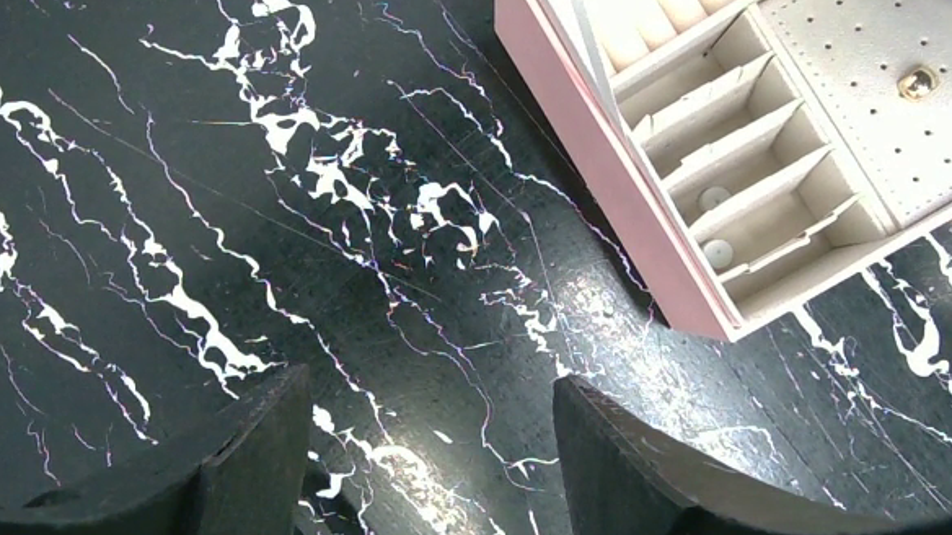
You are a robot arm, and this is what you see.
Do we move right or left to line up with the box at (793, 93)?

Easy: right.

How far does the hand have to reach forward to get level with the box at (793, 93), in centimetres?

12.5 cm forward.

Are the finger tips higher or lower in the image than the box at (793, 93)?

In the image, the finger tips appear lower than the box at (793, 93).

